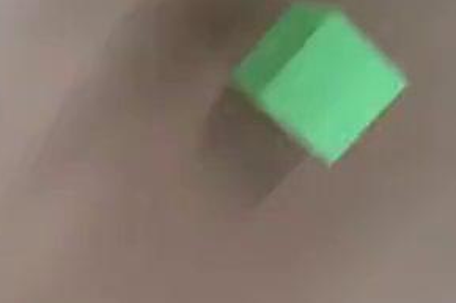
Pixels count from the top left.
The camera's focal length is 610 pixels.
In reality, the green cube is 78 mm wide.
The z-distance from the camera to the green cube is 318 mm.
